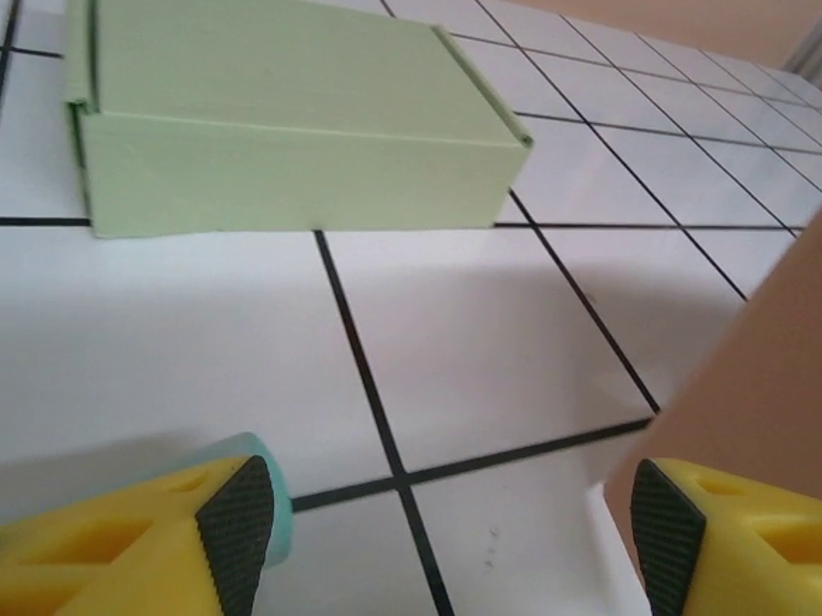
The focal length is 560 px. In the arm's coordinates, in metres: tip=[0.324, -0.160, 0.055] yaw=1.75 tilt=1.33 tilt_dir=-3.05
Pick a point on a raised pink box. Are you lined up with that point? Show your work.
Raised pink box: at (800, 363)
Where the gripper would land if it went straight down: (375, 588)
Offset right in the picture ≈ 0.062 m
Offset up in the picture ≈ 0.022 m
Picture right, in the arm's axes = (cos(yaw), sin(yaw)) = (cos(1.75), sin(1.75)) = (-0.178, 0.984)
Picture up, in the arm's axes = (-sin(yaw), cos(yaw)) = (-0.984, -0.178)
Move = offset right * picture right + offset up * picture up = 0.062 * (-0.178, 0.984) + 0.022 * (-0.984, -0.178) = (-0.033, 0.057) m
New position = tip + move = (0.324, -0.160) + (-0.033, 0.057) = (0.291, -0.103) m
Distance to move = sqrt((-0.033)^2 + 0.057^2) = 0.066 m
Lined up (within 0.02 m)? 0.066 >= 0.02, so no
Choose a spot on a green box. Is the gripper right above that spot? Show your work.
Green box: at (278, 108)
Where the gripper would land if it went straight down: (375, 588)
Offset right in the picture ≈ -0.056 m
Offset up in the picture ≈ 0.120 m
Picture right, in the arm's axes = (cos(yaw), sin(yaw)) = (cos(1.75), sin(1.75)) = (-0.178, 0.984)
Picture up, in the arm's axes = (-sin(yaw), cos(yaw)) = (-0.984, -0.178)
Move = offset right * picture right + offset up * picture up = -0.056 * (-0.178, 0.984) + 0.120 * (-0.984, -0.178) = (-0.108, -0.076) m
New position = tip + move = (0.324, -0.160) + (-0.108, -0.076) = (0.216, -0.236) m
Distance to move = sqrt((-0.108)^2 + (-0.076)^2) = 0.132 m
Lined up (within 0.02 m)? 0.132 >= 0.02, so no
